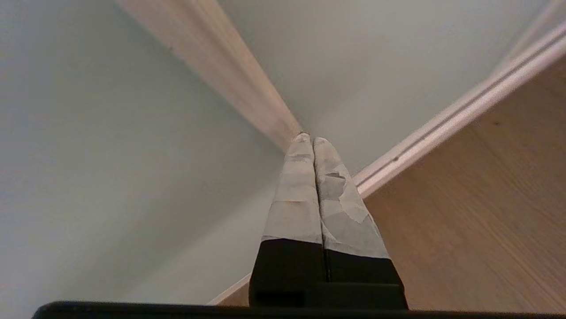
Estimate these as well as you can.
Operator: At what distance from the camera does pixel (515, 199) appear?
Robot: 29.7 inches
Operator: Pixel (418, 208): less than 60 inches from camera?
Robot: yes
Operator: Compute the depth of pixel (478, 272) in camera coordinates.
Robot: 28.6 inches
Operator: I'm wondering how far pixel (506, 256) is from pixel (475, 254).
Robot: 2.8 inches
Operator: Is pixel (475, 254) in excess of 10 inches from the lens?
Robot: yes
